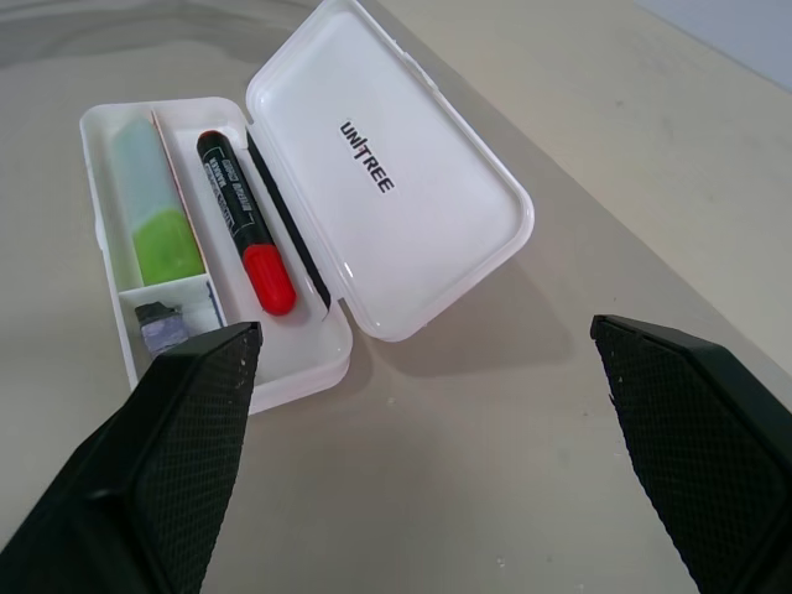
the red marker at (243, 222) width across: 1.7 centimetres
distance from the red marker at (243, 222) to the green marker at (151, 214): 4.1 centimetres
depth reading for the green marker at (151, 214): 22.3 centimetres
